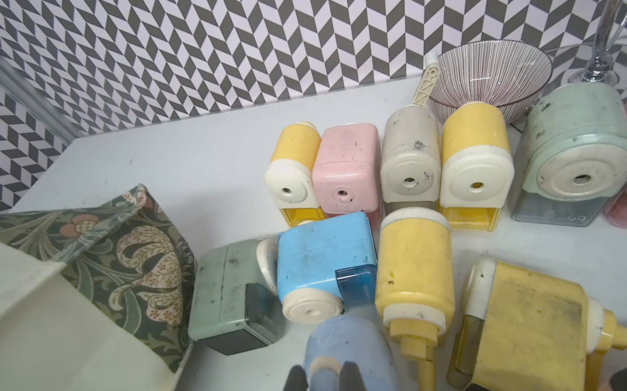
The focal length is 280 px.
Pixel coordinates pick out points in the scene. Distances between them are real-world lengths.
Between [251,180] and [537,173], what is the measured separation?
0.29 m

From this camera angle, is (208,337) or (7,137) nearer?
(208,337)

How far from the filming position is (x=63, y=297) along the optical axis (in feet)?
0.49

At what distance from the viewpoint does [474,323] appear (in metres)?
0.19

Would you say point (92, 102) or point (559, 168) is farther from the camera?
point (92, 102)

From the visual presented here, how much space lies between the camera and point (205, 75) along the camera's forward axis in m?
0.52

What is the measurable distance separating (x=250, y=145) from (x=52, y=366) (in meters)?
0.34

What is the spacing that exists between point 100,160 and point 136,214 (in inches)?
16.73

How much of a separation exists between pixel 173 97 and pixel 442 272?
569 mm

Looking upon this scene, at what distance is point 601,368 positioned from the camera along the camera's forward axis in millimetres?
184

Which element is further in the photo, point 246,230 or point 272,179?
point 246,230

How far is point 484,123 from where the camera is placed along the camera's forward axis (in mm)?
223

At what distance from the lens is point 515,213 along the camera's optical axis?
256 mm

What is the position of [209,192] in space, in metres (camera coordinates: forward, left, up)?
(0.386, 0.146, 0.004)

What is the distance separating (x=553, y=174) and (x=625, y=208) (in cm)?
7.6

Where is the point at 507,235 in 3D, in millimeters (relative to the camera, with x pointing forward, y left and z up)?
(258, -168, -33)

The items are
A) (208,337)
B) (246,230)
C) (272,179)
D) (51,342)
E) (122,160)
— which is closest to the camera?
(51,342)

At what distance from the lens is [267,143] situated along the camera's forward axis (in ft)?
1.40

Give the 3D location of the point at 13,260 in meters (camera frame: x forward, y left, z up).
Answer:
(0.141, 0.164, -0.033)

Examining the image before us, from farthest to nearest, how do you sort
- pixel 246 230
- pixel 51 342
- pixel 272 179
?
pixel 246 230 > pixel 272 179 > pixel 51 342

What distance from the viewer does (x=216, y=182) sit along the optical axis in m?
0.40

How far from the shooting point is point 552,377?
5.98 inches
